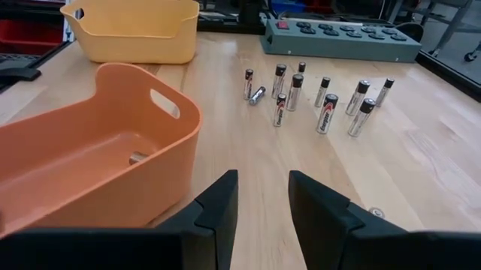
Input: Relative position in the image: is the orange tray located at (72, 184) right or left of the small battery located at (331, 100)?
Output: Left.
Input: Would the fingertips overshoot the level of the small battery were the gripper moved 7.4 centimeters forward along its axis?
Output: No.
